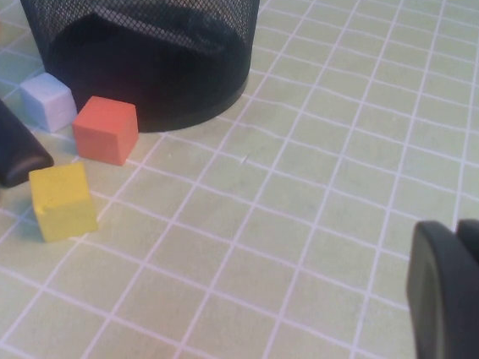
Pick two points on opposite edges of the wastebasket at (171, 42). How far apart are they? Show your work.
True span ≈ 17.0 cm
Edges: (36, 42), (252, 42)
Span in the image = 252 − 36 = 216 px
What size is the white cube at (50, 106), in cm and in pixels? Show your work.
True span ≈ 4.4 cm
Edges: (37, 76), (60, 128)
Span in the image = √((60 − 37)² + (128 − 76)²) = 57 px
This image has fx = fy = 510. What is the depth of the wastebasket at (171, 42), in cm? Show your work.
Depth = focal length × true span ÷ span in the image = 510 × 17.0 ÷ 216 = 40.1 cm
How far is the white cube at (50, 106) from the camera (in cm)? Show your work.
Depth = focal length × true span ÷ span in the image = 510 × 4.4 ÷ 57 = 39.4 cm
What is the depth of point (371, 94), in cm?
51.0
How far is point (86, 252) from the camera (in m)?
0.341
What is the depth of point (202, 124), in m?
0.438
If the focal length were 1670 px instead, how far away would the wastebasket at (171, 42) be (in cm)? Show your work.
Depth = focal length × true span ÷ span in the image = 1670 × 17.0 ÷ 216 = 131.4 cm
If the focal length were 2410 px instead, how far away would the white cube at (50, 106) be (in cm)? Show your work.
Depth = focal length × true span ÷ span in the image = 2410 × 4.4 ÷ 57 = 186.0 cm
